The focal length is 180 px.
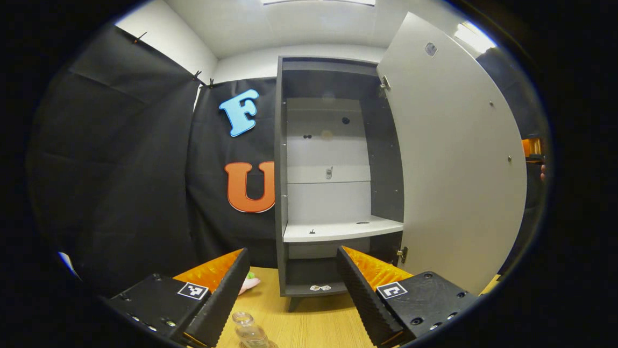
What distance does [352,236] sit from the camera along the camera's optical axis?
1.301 ft

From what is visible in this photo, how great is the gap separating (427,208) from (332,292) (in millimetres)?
363

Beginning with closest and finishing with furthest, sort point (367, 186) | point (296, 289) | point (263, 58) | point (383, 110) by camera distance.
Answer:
point (296, 289) < point (383, 110) < point (367, 186) < point (263, 58)

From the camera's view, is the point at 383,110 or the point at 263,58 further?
the point at 263,58

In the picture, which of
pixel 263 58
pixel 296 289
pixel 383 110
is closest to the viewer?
pixel 296 289

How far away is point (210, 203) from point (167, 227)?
31.4 cm

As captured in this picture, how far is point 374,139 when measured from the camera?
64.7 cm

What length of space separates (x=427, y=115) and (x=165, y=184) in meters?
1.141

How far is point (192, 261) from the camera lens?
758mm

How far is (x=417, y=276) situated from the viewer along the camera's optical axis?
70 mm

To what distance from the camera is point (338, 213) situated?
0.693 metres

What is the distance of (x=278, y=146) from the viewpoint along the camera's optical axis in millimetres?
444

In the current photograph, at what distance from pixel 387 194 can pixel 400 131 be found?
0.243 meters

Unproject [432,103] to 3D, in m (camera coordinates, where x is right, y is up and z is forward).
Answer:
(0.285, 0.179, 0.284)

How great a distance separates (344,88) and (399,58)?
12.31 inches

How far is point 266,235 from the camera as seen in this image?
33.02 inches

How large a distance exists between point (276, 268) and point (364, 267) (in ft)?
3.061

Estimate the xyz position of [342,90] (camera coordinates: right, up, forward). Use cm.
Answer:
(15.2, 40.5, 65.0)

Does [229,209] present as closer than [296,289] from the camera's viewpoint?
No

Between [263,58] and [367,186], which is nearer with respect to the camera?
[367,186]

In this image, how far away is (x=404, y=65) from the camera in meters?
0.336

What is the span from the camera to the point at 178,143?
79.0cm

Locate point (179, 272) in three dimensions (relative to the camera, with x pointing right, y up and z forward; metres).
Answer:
(-0.747, -0.675, 0.637)
